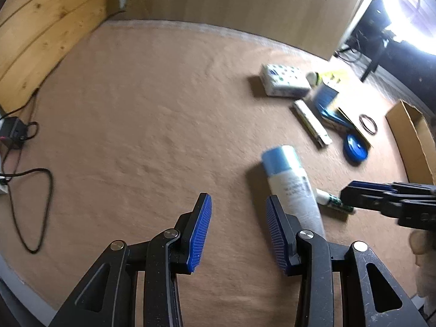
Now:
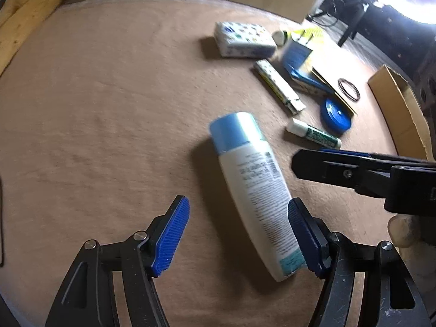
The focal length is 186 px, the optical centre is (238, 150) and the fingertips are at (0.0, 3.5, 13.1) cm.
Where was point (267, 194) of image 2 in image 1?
[302, 206]
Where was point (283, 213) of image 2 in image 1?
[312, 221]
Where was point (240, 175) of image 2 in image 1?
[284, 192]
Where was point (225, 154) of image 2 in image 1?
[273, 176]
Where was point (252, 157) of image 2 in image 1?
[293, 179]
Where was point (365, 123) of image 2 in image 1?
[380, 154]
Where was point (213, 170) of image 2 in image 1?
[263, 188]
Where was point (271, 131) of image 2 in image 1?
[305, 160]
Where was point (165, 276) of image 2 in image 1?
[216, 266]
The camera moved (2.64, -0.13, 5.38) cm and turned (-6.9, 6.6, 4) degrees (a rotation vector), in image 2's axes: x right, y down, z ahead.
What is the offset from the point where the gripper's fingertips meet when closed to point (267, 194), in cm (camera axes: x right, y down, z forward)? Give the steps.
Match in image 1: (302, 206)
Lens distortion: too large to triangulate
Estimated depth ≈ 13.2 cm
Right of the camera = (x − centre x) × depth ÷ focal length = (267 − 238) × 13.2 ÷ 186 = 2.1 cm
Down from the camera = (y − centre y) × depth ÷ focal length = (194 − 150) × 13.2 ÷ 186 = 3.1 cm
Offset = (right, down, depth) − fingertips = (2.1, 3.1, 13.2) − (0.0, 3.5, 13.1) = (2.1, -0.4, 0.1) cm
Would the fingertips close on that exact spot? maybe
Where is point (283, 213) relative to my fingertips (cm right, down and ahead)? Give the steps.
Match in image 1: (312, 221)
Lens distortion: too large to triangulate
Estimated depth ≈ 13.1 cm
Right of the camera ≈ 3.3 cm
Down from the camera ≈ 4.7 cm
Offset = (right, down, depth) − fingertips = (3.3, 4.7, 13.1) − (0.0, 3.5, 13.1) = (3.3, 1.2, 0.0) cm
Would the fingertips close on that exact spot? maybe
